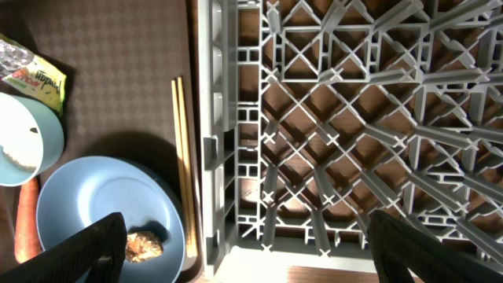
To line the gripper up with the small white bowl seen at 32,115, it needs to move 10.3 in to the left.
The gap from the gripper tips to the blue plate seen at 100,185 is around 13.1 in.
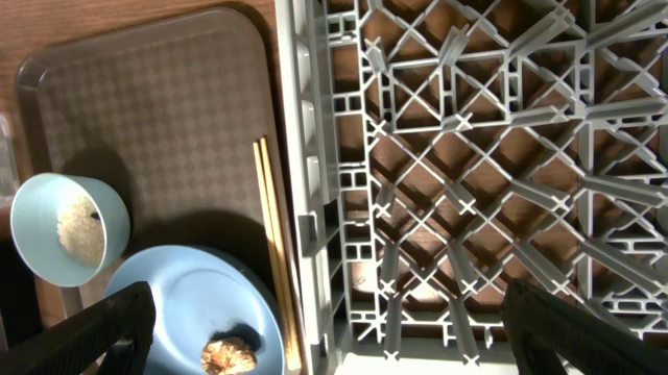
To line the gripper up with the plate seen at 214,301, it needs to move 5.0 in to the left.
The gap from the gripper tips to the light-blue cup seen at 43,197 is around 15.8 in.
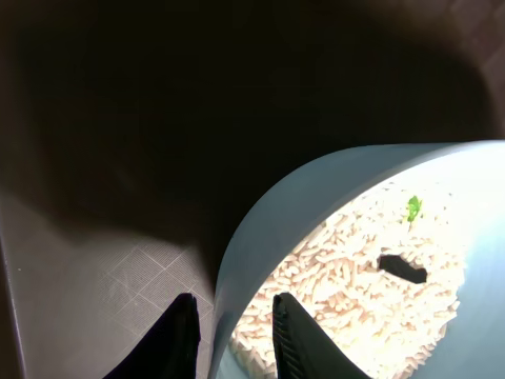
To line the gripper up with the light-blue cup seen at 504,341, it needs to move 3.7 in to the right.
